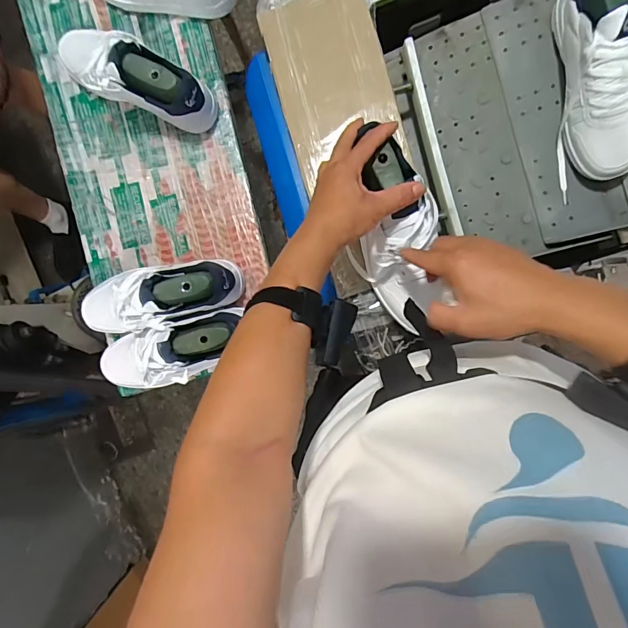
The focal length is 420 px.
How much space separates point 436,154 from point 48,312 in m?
0.939

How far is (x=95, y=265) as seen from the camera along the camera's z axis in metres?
0.737

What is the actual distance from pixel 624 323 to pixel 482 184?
1.315 ft

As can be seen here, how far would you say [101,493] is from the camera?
140.6cm

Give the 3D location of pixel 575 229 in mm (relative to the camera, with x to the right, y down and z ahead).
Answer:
(396, -128, 629)

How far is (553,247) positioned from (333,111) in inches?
15.56

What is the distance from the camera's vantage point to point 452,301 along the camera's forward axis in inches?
16.31

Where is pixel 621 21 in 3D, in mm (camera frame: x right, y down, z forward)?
(365, -346, 492)

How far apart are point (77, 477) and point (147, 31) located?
1.275m

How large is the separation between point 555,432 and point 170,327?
51.8cm

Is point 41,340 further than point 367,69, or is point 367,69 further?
point 41,340

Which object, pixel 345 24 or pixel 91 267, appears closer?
pixel 345 24

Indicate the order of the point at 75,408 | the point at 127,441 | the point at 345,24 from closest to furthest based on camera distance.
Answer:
the point at 345,24 < the point at 75,408 < the point at 127,441

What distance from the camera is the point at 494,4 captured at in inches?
24.83

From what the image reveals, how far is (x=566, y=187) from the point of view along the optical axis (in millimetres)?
626

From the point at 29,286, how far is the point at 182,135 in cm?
97.6

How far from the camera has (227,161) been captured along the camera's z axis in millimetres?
705

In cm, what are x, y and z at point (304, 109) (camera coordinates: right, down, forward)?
(-1.5, -30.2, 61.4)

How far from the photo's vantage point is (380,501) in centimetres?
30.6

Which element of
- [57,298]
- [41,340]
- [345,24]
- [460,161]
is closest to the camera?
[345,24]

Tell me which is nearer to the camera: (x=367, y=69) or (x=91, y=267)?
(x=367, y=69)

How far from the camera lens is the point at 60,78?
0.714 m

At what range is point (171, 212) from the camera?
0.721 metres
